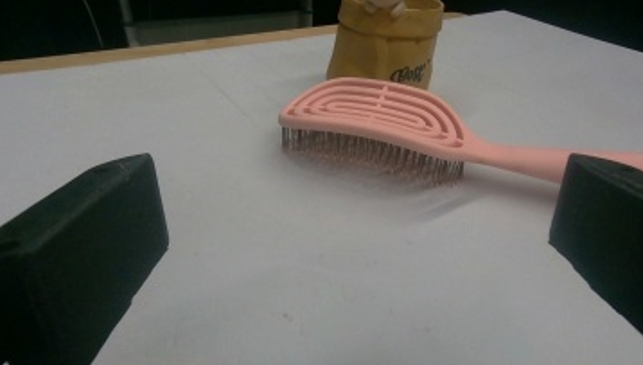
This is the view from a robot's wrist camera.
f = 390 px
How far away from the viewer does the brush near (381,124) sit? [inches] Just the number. 8.6
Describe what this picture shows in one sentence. A pink hairbrush lies bristles-down on a white tabletop in front of a yellowish-tan pouch-like container, with two dark gripper fingers at the sides of the view.
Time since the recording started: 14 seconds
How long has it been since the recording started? 14 seconds
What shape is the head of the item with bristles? It is a rounded, elongated oval with curved slots.
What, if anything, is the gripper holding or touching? The gripper doesn't appear to be holding anything.
